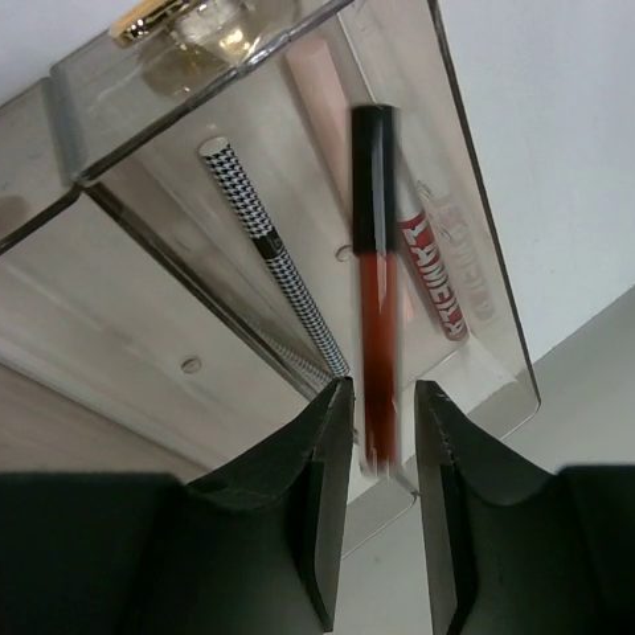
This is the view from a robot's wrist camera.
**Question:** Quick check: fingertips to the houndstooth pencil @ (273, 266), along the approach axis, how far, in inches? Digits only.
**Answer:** 2.3

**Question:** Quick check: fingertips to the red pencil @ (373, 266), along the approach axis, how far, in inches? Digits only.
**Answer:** 0.4

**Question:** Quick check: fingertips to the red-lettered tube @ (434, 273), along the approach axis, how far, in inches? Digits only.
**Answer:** 3.3

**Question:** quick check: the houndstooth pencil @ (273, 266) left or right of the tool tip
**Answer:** left

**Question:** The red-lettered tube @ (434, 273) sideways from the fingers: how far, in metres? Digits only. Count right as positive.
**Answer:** +0.023

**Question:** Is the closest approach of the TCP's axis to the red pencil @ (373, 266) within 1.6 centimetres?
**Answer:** No

